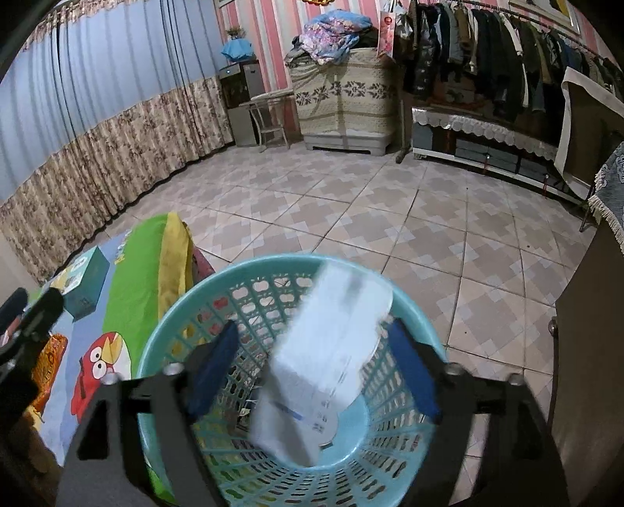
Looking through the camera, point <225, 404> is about 0.8 ft away.
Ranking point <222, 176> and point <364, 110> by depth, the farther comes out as point <222, 176>.
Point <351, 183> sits 4.7 ft from the camera.
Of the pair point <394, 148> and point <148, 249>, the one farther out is point <394, 148>.
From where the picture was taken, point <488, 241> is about 2.9 ft away.
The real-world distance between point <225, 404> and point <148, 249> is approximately 0.9 ft.
